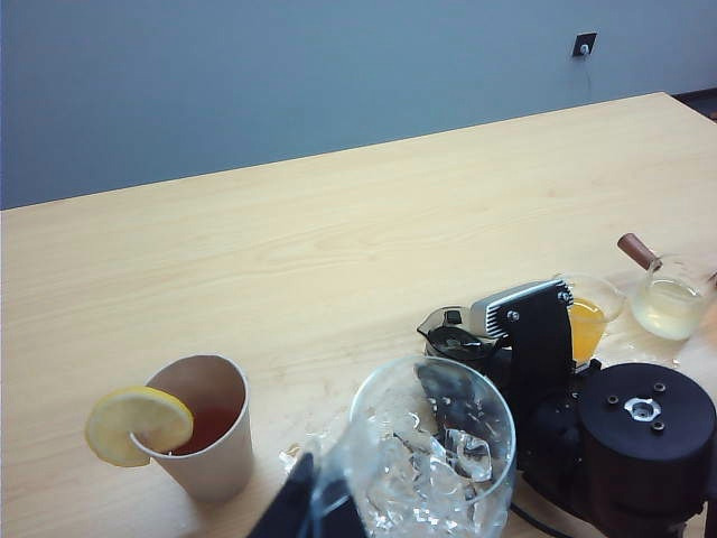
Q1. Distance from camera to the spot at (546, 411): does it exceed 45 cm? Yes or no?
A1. no

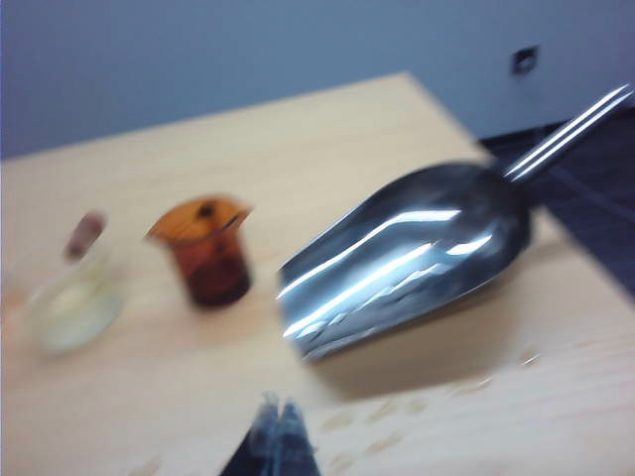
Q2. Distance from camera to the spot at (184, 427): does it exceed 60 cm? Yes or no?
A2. no

